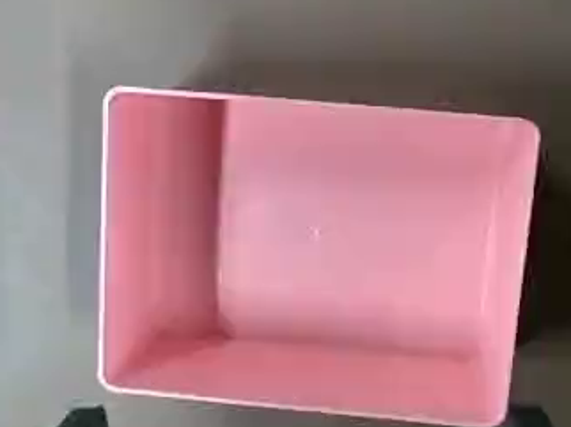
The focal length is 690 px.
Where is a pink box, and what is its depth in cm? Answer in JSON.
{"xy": [312, 256], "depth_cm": 61.5}
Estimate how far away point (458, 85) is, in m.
0.588
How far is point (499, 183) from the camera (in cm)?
59.6
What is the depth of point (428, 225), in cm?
60.6
